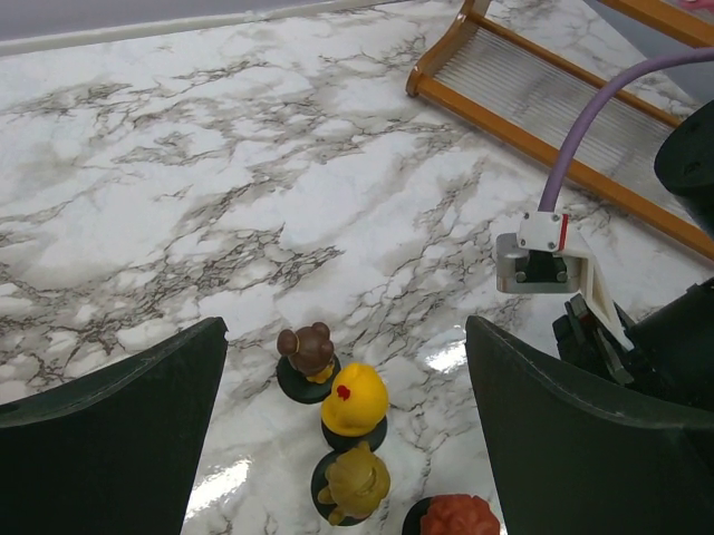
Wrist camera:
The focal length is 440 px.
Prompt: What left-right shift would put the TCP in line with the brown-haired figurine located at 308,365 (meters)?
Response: Left: 0.026 meters.

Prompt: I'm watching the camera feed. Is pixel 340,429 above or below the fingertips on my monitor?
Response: Below.

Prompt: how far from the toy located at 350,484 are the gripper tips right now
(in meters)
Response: Roughly 0.137 meters.

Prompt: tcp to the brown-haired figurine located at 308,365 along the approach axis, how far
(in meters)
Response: Roughly 0.052 meters.

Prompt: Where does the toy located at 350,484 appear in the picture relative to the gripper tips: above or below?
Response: Below.

